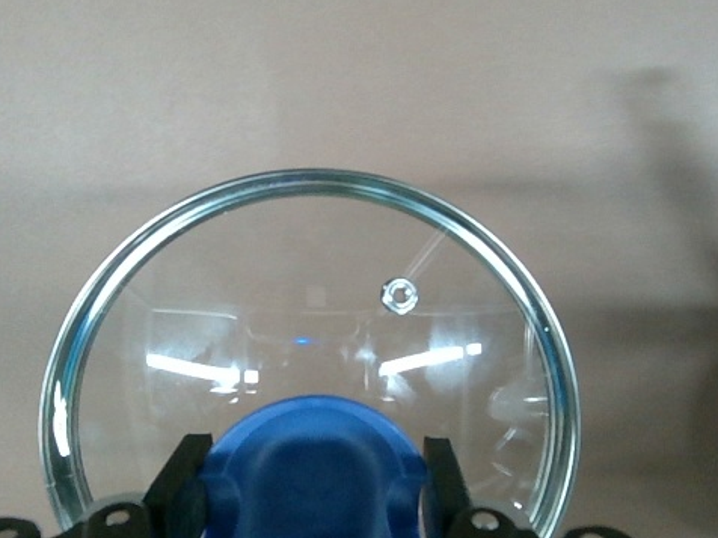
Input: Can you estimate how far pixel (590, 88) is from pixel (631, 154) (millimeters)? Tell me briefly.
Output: Pixel (631, 154) and pixel (590, 88) are 50 mm apart.
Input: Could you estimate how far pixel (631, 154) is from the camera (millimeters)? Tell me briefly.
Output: The z-distance from the camera to pixel (631, 154) is 373 mm.
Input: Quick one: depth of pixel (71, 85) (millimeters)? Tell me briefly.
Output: The image puts pixel (71, 85) at a depth of 366 mm.
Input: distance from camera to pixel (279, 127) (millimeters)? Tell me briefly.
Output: The depth of pixel (279, 127) is 371 mm.
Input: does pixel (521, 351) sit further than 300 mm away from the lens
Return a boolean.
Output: True
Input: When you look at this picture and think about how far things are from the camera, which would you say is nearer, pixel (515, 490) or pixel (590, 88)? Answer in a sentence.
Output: From the camera's viewpoint, the closer of pixel (515, 490) and pixel (590, 88) is pixel (515, 490).
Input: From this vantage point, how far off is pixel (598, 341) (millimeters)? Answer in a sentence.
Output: Relative to the camera, pixel (598, 341) sits at a depth of 395 mm.
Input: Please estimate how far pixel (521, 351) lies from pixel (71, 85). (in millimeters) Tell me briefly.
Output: From pixel (521, 351) to pixel (71, 85) it is 327 mm.
